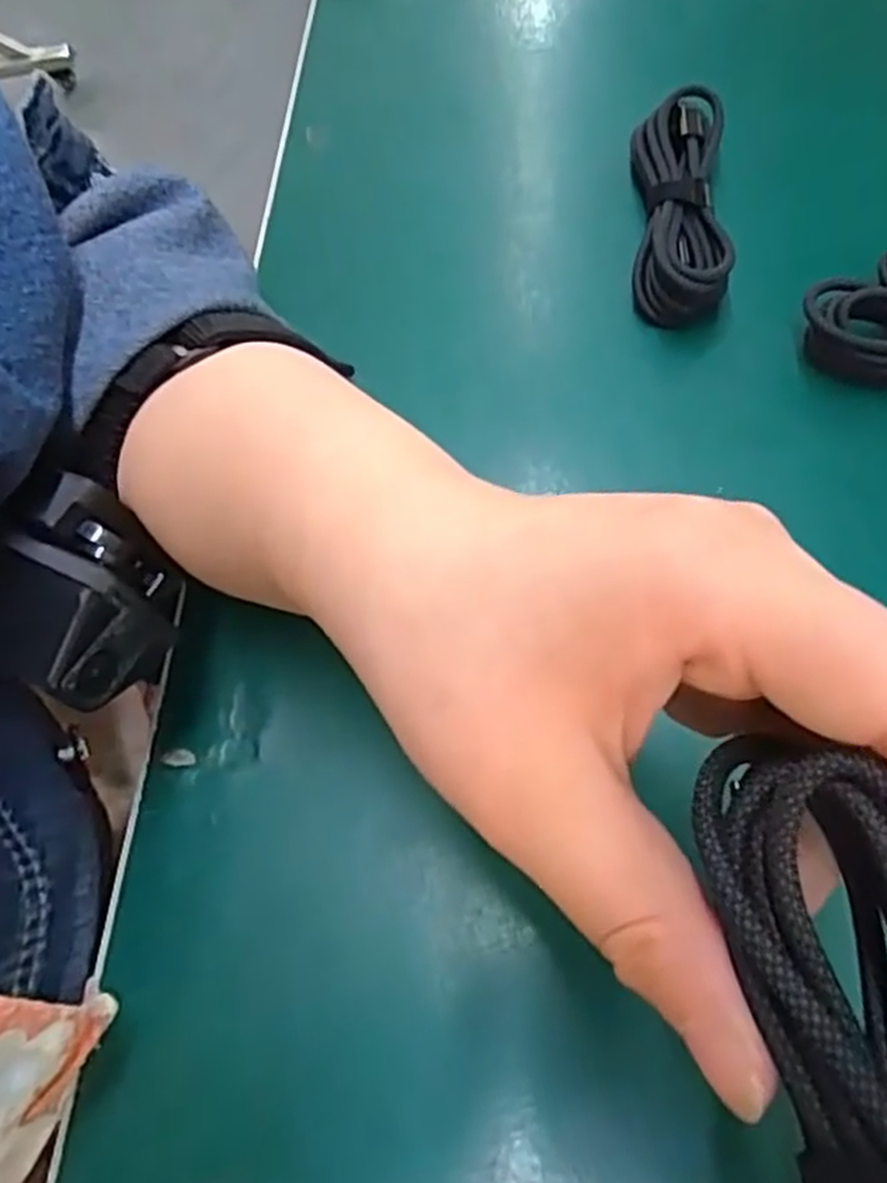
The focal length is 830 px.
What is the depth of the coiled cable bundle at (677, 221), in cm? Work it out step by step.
Edges: (681, 86), (683, 331)
True span ≈ 9.5 cm
Span in pixels = √((683 − 681)² + (331 − 86)²) = 245 px
Distance = focal length × true span / span in pixels = 830 × 9.5 / 245 = 32.2 cm
